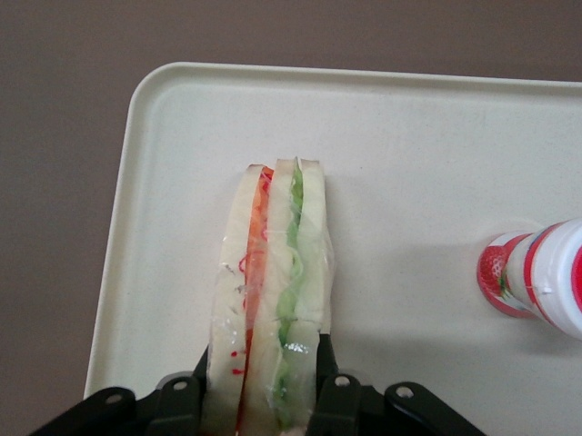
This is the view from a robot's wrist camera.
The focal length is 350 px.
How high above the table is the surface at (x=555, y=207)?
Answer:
0 mm
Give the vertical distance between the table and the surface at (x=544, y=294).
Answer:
74 mm
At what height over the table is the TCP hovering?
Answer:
61 mm
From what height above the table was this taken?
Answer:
227 mm
